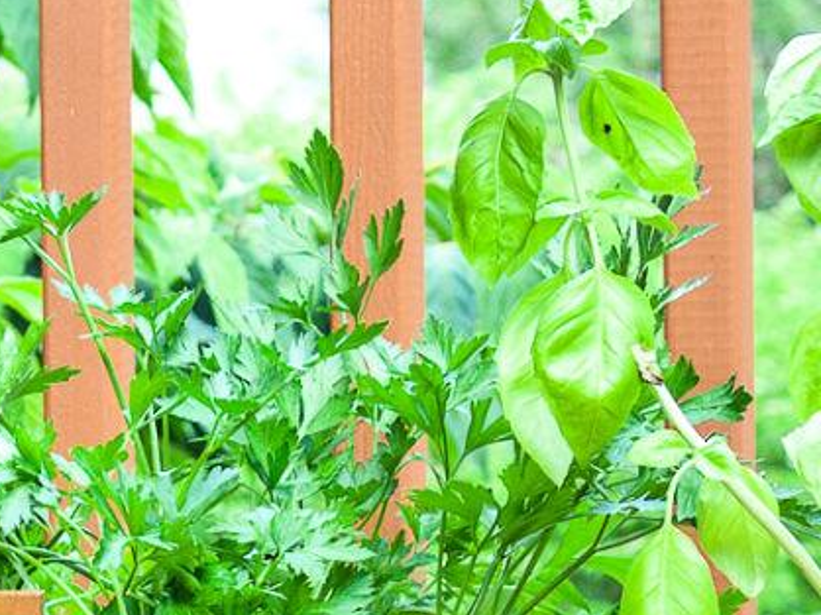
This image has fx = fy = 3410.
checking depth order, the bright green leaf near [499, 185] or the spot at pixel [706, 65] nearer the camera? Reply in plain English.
Looks like the bright green leaf near [499, 185].
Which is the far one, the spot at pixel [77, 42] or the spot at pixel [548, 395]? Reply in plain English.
The spot at pixel [77, 42] sits farther back.
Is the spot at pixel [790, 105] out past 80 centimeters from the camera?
yes
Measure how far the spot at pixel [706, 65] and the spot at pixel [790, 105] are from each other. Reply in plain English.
Somewhere around 30 centimeters.
